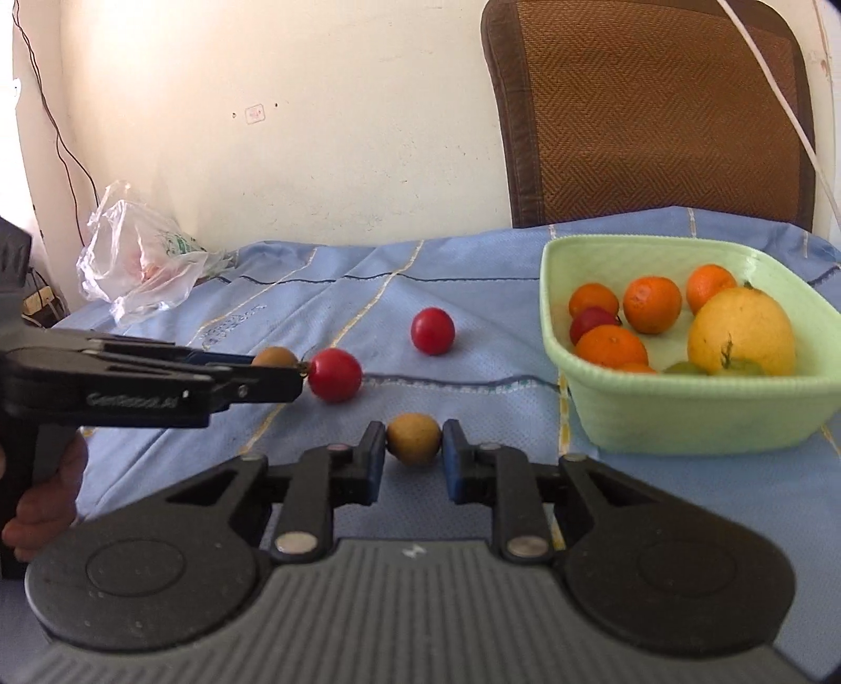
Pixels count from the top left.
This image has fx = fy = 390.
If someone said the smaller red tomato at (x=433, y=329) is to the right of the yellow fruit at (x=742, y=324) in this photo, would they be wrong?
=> Yes.
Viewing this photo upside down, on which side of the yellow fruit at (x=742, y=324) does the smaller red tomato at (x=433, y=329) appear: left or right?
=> Right.
